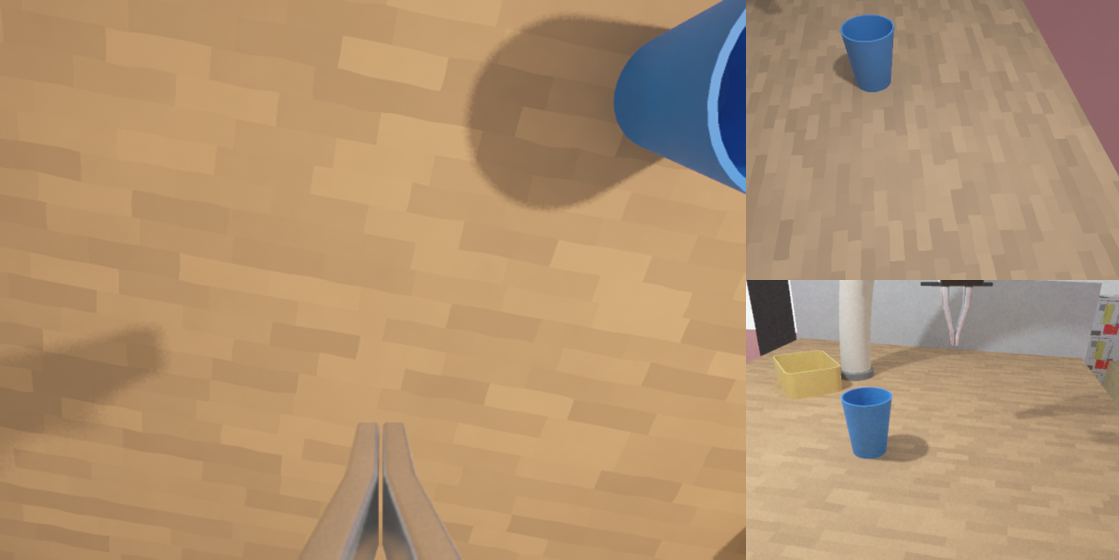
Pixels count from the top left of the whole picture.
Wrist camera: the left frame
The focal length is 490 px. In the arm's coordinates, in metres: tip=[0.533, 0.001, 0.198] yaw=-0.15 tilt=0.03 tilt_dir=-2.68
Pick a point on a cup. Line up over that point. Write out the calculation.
Cup: pixel (687, 91)
Going straight down, the gripper lands at: (387, 269)
Error right in the picture ≈ 0.103 m
Error up in the picture ≈ 0.091 m
Picture right, in the arm's axes = (cos(yaw), sin(yaw)) = (cos(-0.15), sin(-0.15)) = (0.989, -0.149)
Picture up, in the arm's axes = (-sin(yaw), cos(yaw)) = (0.149, 0.989)
Move = error right × picture right + error up × picture up = 0.103 × (0.989, -0.149) + 0.091 × (0.149, 0.989) = (0.115, 0.075) m
New position = tip + move = (0.533, 0.001) + (0.115, 0.075) = (0.648, 0.076) m
Distance to move = √(0.115² + 0.075²) = 0.137 m
Lined up to begin with (within 0.02 m)? 0.137 ≥ 0.02, so no
